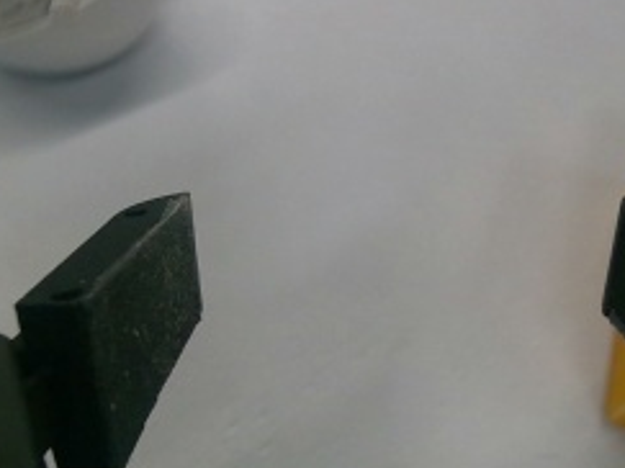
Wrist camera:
Input: Would pixel (189, 39) be more than 14 centimetres from the camera in this shot?
Output: Yes.
Input: Would pixel (266, 196) be more than 50 centimetres from the camera in this shot?
Output: No.
Input: Would pixel (410, 407) be more than 7 centimetres from the camera in this shot?
Output: Yes.
Input: Would pixel (363, 222) be more than 28 centimetres from the camera in this shot?
Output: No.
